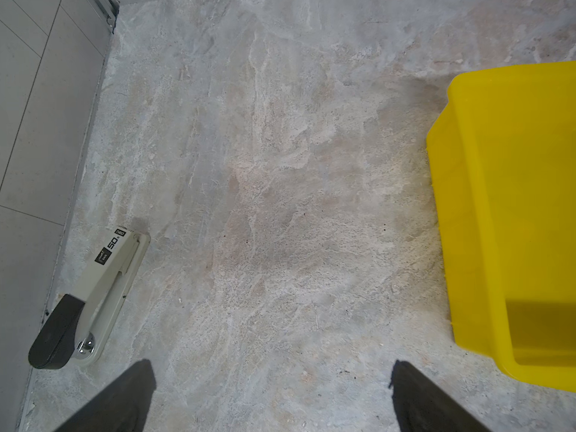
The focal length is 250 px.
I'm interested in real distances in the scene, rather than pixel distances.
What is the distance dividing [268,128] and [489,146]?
25.3 cm

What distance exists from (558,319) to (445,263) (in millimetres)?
105

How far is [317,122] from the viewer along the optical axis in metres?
0.33

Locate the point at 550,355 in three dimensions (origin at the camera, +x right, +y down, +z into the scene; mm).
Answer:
(220, 110, 222)

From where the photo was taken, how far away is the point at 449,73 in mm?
335

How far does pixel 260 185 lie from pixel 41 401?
1.111 ft

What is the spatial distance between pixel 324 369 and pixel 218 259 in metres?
0.16

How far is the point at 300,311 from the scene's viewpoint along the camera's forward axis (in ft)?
0.87

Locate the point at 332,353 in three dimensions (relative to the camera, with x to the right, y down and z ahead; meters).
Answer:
(0.044, 0.130, 0.252)

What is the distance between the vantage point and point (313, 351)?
0.833 ft

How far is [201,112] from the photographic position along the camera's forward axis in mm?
346

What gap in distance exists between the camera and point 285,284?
274mm

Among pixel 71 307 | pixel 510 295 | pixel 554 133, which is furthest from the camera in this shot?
pixel 554 133

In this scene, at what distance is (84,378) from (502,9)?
25.88 inches

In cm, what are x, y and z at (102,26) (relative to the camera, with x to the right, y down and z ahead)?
(-32.7, -31.2, 43.7)

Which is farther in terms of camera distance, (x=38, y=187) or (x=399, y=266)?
(x=38, y=187)

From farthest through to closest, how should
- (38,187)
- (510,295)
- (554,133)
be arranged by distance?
(38,187), (554,133), (510,295)

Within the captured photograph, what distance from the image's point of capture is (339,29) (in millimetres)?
368

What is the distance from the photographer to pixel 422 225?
0.28 metres

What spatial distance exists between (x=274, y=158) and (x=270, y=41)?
0.17m

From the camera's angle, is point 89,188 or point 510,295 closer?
point 510,295

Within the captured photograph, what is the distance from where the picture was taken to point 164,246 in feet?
0.97
